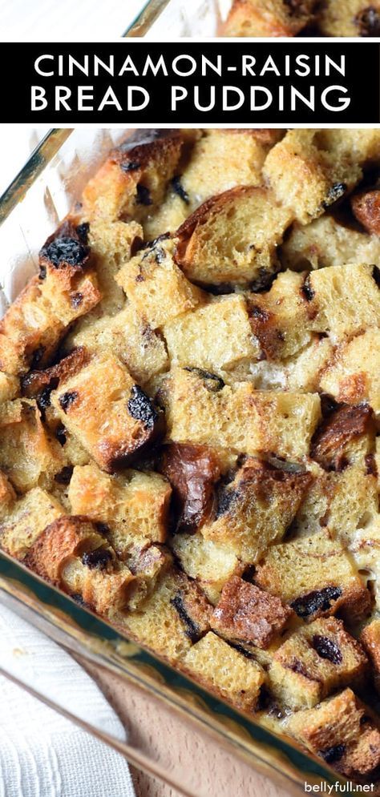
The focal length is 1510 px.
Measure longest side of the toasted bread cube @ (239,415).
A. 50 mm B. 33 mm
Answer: A
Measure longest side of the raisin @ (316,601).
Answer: 16 mm
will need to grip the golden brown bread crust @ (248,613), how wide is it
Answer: 18 mm
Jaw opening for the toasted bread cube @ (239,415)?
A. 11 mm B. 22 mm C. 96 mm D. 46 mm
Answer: B
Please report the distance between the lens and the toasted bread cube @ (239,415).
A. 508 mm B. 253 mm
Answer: A
